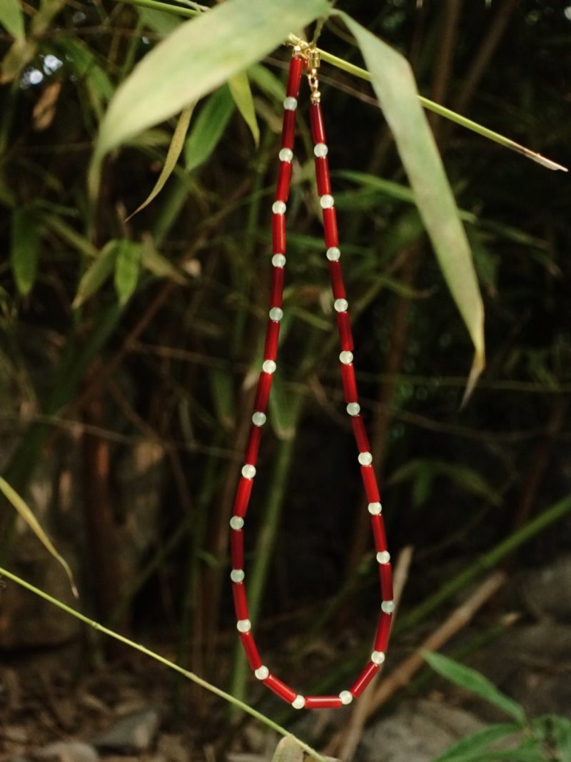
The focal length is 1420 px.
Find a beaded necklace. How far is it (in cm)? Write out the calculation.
Location: (349, 388)
Edges: (298, 45), (312, 708)
Span in pixels = √((312 - 298)² + (708 - 45)²) = 663 px
Real span ≈ 22.7 cm
Depth = focal length · real span / span in pixels = 1420 · 22.7 / 663 = 48.6 cm
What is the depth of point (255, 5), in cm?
36.2
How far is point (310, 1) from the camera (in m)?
0.369
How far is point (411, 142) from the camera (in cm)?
35.2
